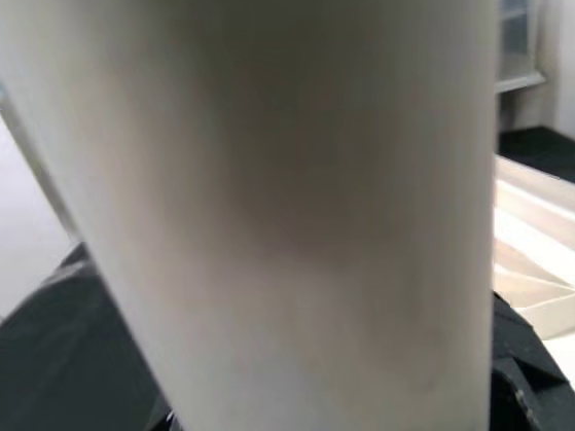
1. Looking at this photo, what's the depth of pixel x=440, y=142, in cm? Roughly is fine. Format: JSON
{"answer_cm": 5}
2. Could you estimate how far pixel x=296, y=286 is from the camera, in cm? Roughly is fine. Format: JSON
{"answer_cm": 5}
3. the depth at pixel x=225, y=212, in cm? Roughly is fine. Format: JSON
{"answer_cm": 5}
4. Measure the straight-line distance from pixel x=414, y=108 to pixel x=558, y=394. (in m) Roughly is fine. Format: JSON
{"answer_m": 0.05}
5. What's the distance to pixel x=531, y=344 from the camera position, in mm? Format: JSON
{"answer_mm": 68}
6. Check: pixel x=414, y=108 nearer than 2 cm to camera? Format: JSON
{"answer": false}
